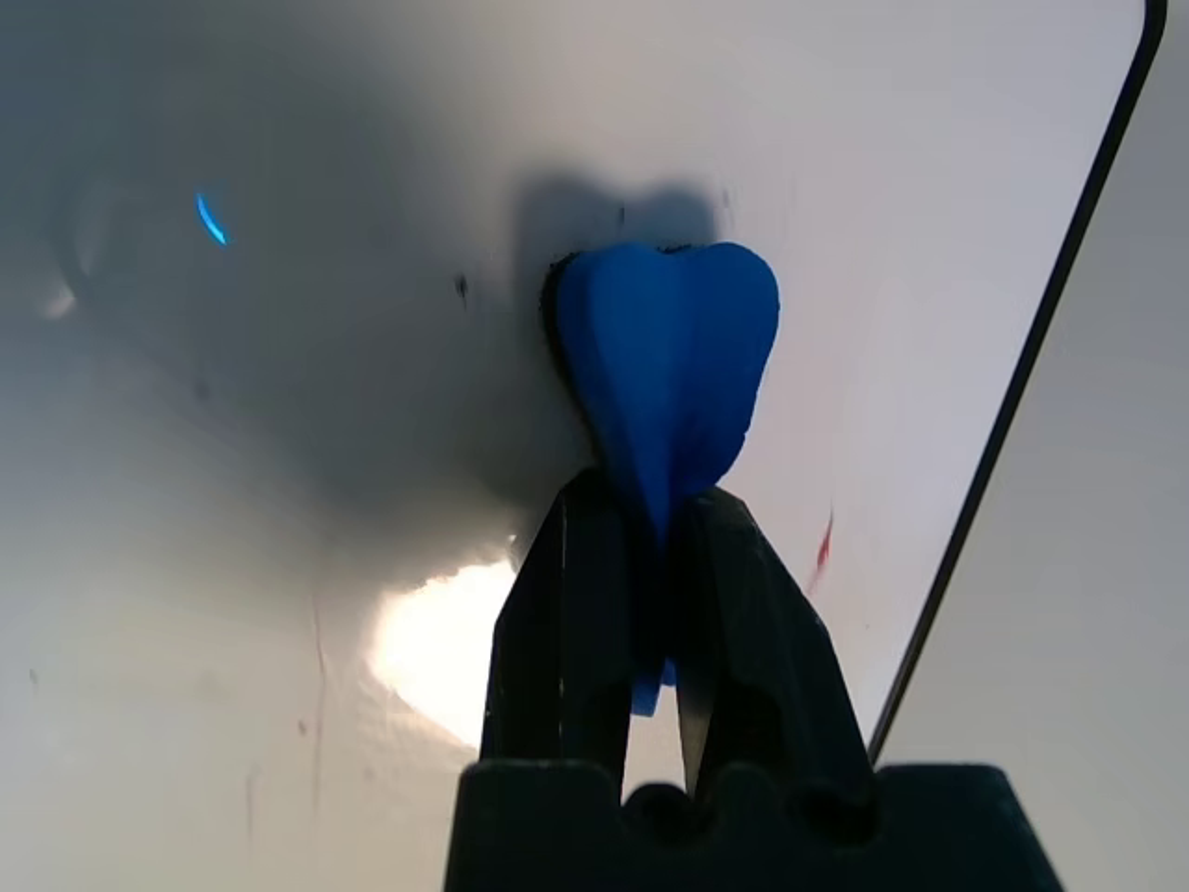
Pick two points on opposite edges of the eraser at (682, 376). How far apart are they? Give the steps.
Actual size ≈ 3.3 cm
Opposite edges: (584, 420), (776, 335)
Size in pixels = √((776 - 584)² + (420 - 335)²) = 210 px
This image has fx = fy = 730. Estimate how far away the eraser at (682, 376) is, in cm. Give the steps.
Distance from the camera = focal length · actual size / size in pixels = 730 · 3.3 / 210 = 11.5 cm
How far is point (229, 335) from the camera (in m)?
0.094
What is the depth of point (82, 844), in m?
0.107
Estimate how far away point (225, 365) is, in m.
0.095
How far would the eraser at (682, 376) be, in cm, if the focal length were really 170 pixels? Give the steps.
Distance from the camera = focal length · actual size / size in pixels = 170 · 3.3 / 210 = 2.7 cm
